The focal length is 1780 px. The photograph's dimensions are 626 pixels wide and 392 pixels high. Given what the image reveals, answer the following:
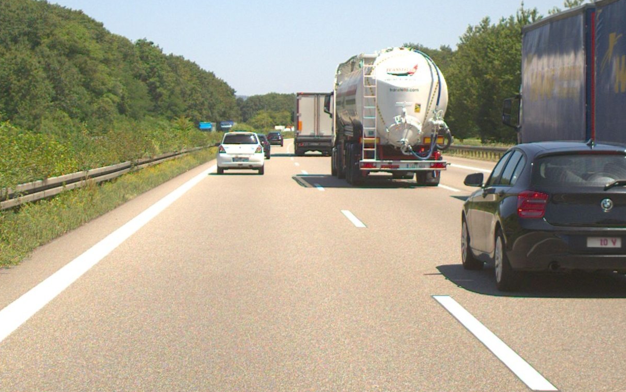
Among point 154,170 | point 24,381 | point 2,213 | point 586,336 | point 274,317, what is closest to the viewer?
point 24,381

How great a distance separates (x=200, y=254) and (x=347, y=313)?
22.4 feet

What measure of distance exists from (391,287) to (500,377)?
6370mm

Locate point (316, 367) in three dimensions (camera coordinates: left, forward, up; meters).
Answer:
(-0.02, 11.67, -1.11)

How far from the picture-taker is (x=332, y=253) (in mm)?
22273

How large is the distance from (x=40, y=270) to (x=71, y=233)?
628 centimetres

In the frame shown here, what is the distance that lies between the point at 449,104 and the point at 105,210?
17451 millimetres

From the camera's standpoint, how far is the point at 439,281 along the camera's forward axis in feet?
59.7

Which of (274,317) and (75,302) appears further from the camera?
(75,302)

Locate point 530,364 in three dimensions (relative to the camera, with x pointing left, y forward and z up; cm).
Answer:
(-143, 1175, -109)

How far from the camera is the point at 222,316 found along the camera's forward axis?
14.6 meters

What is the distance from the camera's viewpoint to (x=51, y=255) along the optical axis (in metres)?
21.0

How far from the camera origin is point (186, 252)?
22.3 meters

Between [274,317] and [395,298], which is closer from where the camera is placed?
[274,317]

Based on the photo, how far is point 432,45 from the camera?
4801 centimetres

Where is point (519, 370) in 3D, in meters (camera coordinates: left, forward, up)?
(-1.31, 11.39, -1.11)

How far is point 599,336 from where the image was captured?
13436 millimetres

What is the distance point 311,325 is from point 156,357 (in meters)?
2.37

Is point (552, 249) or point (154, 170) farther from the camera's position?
point (154, 170)

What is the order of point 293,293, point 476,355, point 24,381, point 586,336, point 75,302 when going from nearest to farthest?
point 24,381 → point 476,355 → point 586,336 → point 75,302 → point 293,293

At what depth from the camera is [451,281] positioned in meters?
18.2

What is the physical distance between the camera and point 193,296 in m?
16.4

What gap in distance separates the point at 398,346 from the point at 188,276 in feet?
20.0
